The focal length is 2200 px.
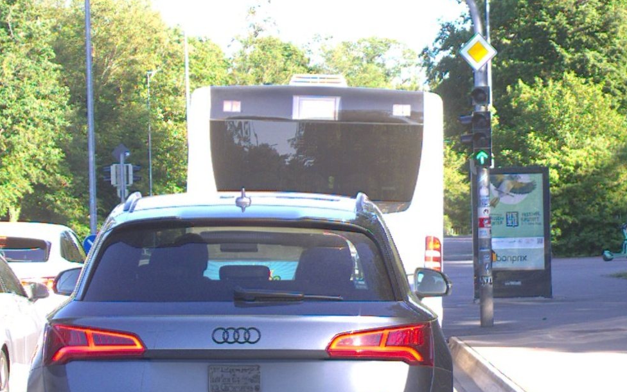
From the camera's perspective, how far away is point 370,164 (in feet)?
69.2

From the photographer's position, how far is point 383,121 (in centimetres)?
2114

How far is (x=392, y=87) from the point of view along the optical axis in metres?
21.2

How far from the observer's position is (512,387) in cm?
1932

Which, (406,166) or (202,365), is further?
(406,166)

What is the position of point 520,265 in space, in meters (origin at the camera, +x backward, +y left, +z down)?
(-39.42, -3.72, 1.23)

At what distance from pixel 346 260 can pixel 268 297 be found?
39 cm

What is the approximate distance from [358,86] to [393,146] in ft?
2.67

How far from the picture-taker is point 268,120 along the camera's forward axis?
2114 centimetres

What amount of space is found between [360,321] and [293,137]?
39.9 feet

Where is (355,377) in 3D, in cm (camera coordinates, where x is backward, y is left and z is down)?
(-890, -17, 73)

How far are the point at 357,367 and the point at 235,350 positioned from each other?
19.7 inches

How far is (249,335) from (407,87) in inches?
493

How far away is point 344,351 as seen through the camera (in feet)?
29.2

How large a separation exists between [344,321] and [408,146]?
40.0 ft

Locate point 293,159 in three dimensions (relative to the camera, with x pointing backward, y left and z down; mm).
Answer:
(-21088, 186, -346)

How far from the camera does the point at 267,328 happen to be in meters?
8.89

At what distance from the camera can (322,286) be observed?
9259 millimetres

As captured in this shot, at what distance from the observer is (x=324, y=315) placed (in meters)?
8.92
